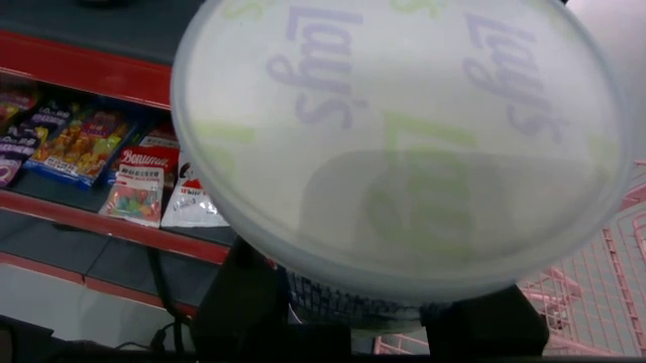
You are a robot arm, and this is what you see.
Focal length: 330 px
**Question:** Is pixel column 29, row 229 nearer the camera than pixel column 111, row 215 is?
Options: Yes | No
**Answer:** No

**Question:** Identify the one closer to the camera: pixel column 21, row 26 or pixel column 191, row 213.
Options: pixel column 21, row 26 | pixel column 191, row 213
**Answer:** pixel column 21, row 26

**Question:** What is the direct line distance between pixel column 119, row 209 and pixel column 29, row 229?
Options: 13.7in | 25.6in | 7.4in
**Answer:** 25.6in

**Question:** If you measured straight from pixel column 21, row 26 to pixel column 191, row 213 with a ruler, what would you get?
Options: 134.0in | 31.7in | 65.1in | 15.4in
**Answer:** 15.4in

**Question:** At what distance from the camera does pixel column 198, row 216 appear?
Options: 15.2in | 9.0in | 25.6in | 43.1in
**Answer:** 25.6in

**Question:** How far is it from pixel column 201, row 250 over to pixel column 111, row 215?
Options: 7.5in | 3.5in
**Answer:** 7.5in

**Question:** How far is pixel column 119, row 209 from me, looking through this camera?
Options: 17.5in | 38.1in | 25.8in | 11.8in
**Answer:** 25.8in

